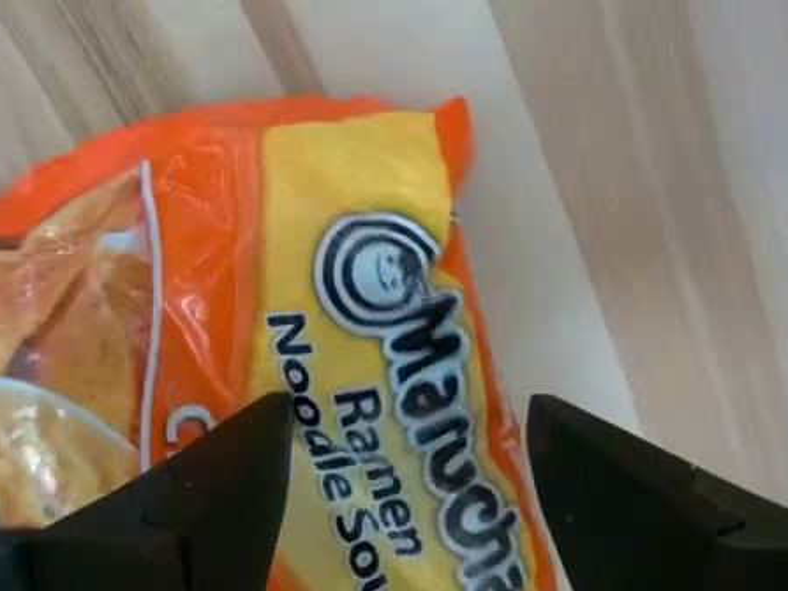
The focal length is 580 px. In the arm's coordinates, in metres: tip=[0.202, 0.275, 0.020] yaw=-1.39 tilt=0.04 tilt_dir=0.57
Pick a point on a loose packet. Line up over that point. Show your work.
Loose packet: at (314, 353)
Where the gripper would land: (409, 419)
Offset right in the picture ≈ -0.017 m
Offset up in the picture ≈ 0.015 m
Picture right, in the arm's axes = (cos(yaw), sin(yaw)) = (cos(-1.39), sin(-1.39)) = (0.180, -0.984)
Picture up, in the arm's axes = (-sin(yaw), cos(yaw)) = (0.984, 0.180)
Move = offset right * picture right + offset up * picture up = -0.017 * (0.180, -0.984) + 0.015 * (0.984, 0.180) = (0.012, 0.019) m
Target = tip + move = (0.202, 0.275) + (0.012, 0.019) = (0.214, 0.294) m
Length of the move = sqrt(0.012^2 + 0.019^2) = 0.022 m
Lined up before moving (within 0.02 m)? 0.022 >= 0.02, so no
